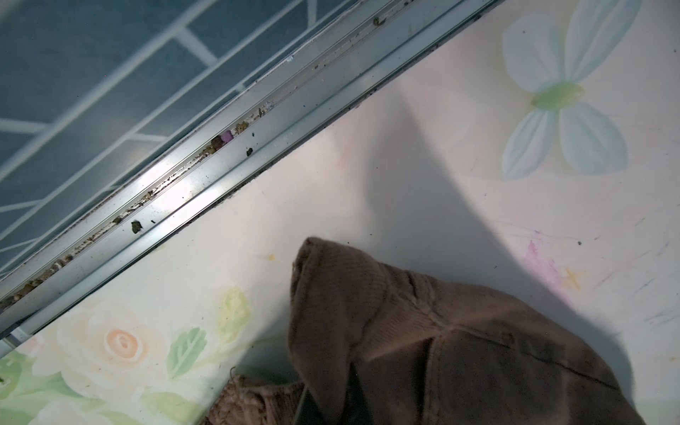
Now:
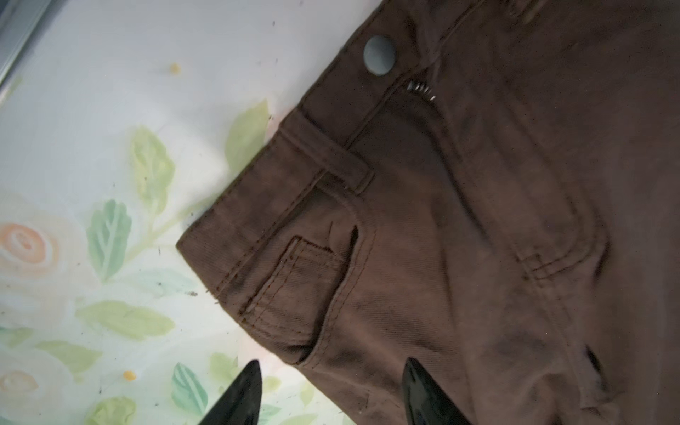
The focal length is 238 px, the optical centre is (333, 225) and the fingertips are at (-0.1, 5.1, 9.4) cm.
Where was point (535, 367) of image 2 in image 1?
out of view
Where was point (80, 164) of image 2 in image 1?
[184, 301]
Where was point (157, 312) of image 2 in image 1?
[203, 407]
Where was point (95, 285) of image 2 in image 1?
[163, 380]
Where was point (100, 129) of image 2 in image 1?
[206, 283]
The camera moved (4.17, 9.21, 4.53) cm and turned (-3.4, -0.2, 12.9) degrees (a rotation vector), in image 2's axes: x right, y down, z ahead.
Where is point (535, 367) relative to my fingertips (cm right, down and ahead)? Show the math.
Same point in image 1: out of view, so can't triangulate
Estimated depth ≈ 17.2 cm
Right of the camera ≈ 14.7 cm
Down from the camera ≈ 9.5 cm
Offset = (right, down, depth) − fingertips = (14.7, 9.5, 17.2) − (-0.1, 5.1, 9.4) = (14.8, 4.4, 7.8) cm
Between the fingers? no
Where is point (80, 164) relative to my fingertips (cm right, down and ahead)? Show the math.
Same point in image 1: (184, 301)
Lens distortion: small
Without the rotation = (184, 301) rotated by (3.4, 0.2, -12.9) degrees = (207, 316)
Parallax in y = 316 − 164 = 152 px
Pixels from centre = 316 − 225 = 91 px
Depth = (focal length × move down − pixels from centre × move ahead) ÷ parallax = (238 × 9.21 − 91 × 4.53) ÷ 152 = (2191.98 − 412.23) ÷ 152 = 1779.75 ÷ 152 = 11.7 cm
Right of the camera = (x − centre x) × depth ÷ focal length = (80 − 333) × 11.7 ÷ 238 = -12.4 cm
Down from the camera = (y − centre y) × depth ÷ focal length = (164 − 225) × 11.7 ÷ 238 = -3.0 cm
Offset = (right, down, depth) − fingertips = (-12.4, -3.0, 11.7) − (-0.1, 5.1, 9.4) = (-12.3, -8.1, 2.3) cm
Between the fingers? no
